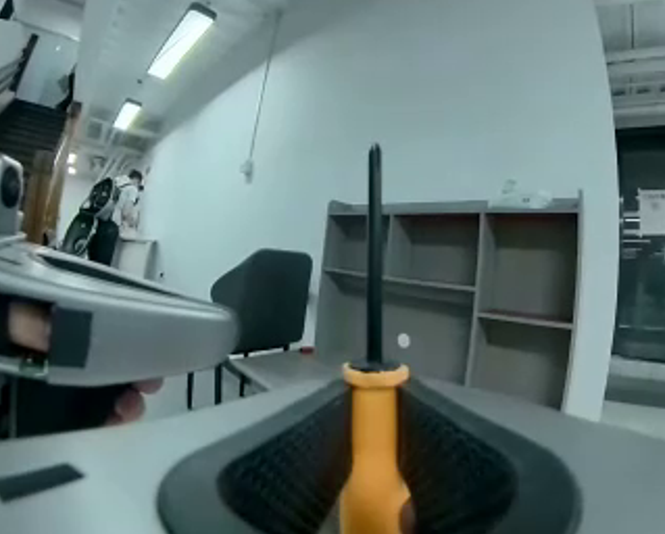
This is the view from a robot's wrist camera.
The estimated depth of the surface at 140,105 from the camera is 10.3 ft.
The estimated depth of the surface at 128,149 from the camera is 15.6 ft.
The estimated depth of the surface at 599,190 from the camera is 2.1 ft.
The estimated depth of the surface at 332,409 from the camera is 0.3 ft.
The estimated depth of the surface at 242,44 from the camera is 7.8 ft.
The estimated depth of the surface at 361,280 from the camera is 4.0 ft.
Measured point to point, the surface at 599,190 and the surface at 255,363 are 3.8 ft apart.
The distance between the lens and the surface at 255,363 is 3.5 ft.
